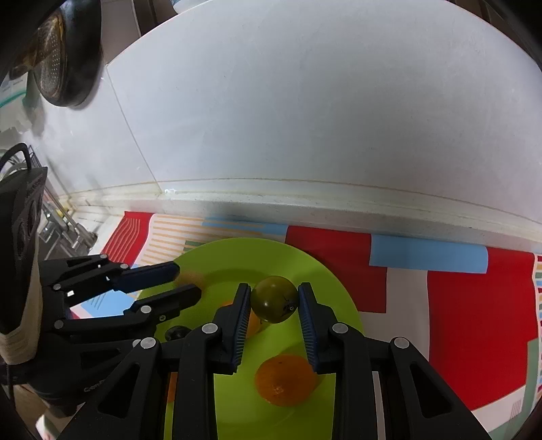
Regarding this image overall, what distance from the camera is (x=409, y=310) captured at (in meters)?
0.15

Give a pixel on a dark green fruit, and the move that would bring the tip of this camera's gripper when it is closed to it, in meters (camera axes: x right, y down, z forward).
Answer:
(274, 300), offset (-0.001, -0.002, -0.027)

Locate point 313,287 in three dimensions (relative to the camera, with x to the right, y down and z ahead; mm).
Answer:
(33, 45, 166)

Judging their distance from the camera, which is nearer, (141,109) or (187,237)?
(141,109)

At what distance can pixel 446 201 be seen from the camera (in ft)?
0.50

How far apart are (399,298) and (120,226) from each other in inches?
15.49

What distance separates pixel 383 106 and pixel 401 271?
0.485ft

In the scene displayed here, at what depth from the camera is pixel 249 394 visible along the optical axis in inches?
4.88

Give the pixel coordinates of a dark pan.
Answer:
(68, 51)

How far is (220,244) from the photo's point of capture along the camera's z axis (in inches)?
8.18

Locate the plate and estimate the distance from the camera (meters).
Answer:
(322, 271), 0.171 meters

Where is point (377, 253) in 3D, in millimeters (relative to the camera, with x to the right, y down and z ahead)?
(99, 20, 182)

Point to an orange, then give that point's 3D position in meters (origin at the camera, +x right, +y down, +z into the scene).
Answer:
(283, 379), at (0.006, 0.089, 0.103)

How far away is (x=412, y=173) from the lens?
0.15m

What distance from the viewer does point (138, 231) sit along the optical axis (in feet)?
0.88

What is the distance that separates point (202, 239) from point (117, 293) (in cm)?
14.2

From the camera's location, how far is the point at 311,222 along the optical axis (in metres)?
0.21

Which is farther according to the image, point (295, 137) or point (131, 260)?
point (131, 260)

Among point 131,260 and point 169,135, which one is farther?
point 131,260

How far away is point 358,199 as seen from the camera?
0.18 metres

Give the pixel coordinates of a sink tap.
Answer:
(64, 223)

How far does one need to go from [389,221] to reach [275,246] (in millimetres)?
112
